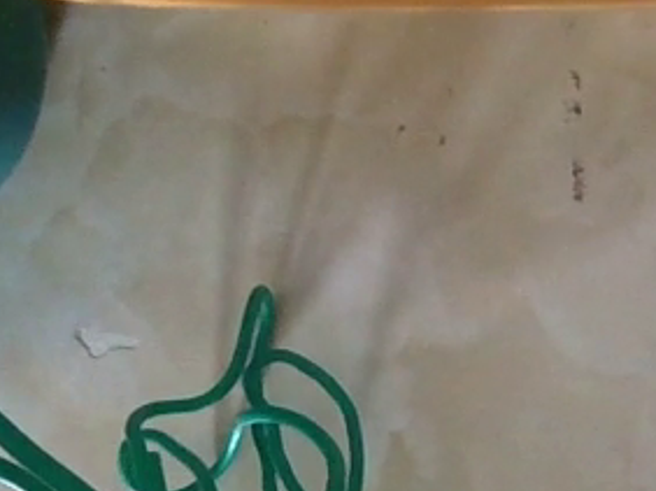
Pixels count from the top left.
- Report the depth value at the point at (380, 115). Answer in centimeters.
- 16.9 centimeters
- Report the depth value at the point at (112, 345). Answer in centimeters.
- 20.7 centimeters
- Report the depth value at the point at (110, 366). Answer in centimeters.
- 20.9 centimeters
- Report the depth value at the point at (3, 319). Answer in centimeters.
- 22.2 centimeters
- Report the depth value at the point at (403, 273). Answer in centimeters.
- 17.1 centimeters
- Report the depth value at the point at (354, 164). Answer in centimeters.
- 17.2 centimeters
